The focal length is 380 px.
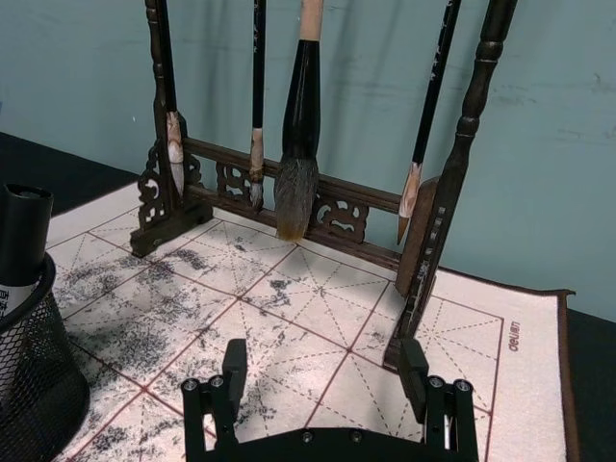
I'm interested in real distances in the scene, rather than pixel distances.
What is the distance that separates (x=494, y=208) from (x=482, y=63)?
17.1 centimetres

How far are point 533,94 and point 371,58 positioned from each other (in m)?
0.137

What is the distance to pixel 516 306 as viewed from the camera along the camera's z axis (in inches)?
13.03

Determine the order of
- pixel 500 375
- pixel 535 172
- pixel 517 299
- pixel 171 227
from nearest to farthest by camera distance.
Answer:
pixel 500 375 → pixel 535 172 → pixel 517 299 → pixel 171 227

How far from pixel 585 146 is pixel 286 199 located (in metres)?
0.238

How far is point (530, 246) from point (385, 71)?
0.205m

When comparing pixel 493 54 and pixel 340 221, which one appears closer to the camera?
pixel 493 54

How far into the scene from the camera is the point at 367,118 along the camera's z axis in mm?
364

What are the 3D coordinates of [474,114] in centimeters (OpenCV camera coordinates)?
(9.8, -6.8, 21.8)

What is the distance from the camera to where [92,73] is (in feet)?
1.633

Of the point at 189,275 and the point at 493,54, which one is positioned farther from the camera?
the point at 189,275

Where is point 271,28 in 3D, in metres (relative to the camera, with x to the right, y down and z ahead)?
(-0.033, -0.196, 0.364)

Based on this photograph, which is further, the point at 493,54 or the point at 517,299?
the point at 517,299

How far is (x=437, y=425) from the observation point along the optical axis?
0.399 feet

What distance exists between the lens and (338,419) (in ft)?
0.764

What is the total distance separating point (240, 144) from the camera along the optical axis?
436 millimetres

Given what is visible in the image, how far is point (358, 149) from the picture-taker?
14.92 inches

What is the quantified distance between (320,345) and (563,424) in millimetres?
162

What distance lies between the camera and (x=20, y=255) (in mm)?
179

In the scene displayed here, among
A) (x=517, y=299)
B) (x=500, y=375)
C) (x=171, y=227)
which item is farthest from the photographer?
(x=171, y=227)

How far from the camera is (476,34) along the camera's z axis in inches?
11.73

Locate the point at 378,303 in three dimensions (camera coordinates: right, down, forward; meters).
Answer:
(0.063, 0.063, 0.328)

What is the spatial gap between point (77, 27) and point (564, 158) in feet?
1.856
